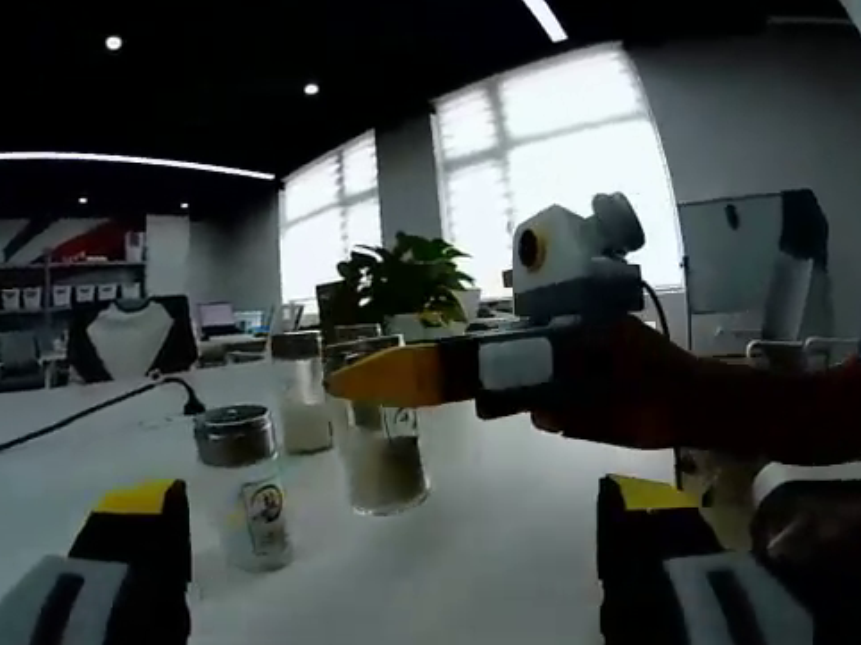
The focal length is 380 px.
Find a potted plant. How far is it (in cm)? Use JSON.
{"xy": [402, 286], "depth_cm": 104.5}
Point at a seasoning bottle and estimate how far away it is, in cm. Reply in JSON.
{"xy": [234, 436], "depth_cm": 16.6}
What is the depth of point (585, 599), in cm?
12.0
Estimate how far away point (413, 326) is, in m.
1.006
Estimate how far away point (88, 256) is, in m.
3.630
